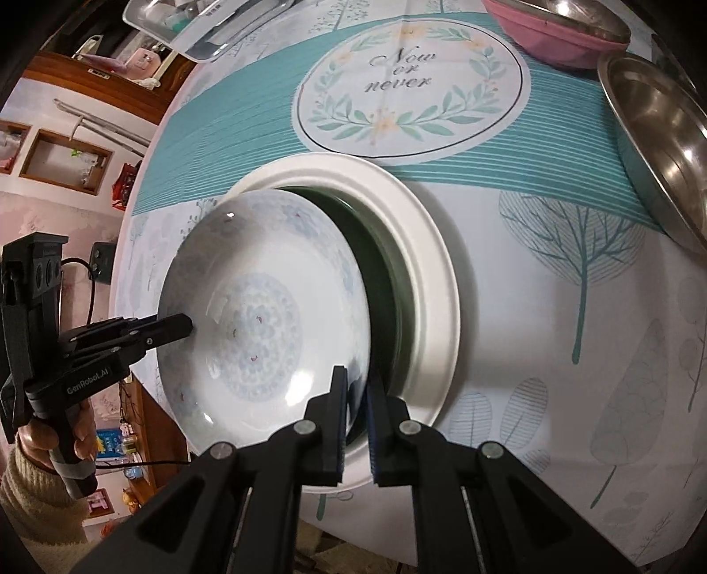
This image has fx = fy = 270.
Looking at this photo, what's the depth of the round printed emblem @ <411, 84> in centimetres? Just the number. 14.9
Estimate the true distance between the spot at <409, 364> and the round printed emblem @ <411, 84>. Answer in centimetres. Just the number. 19.5
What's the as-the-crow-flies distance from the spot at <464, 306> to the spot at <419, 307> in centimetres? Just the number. 2.7
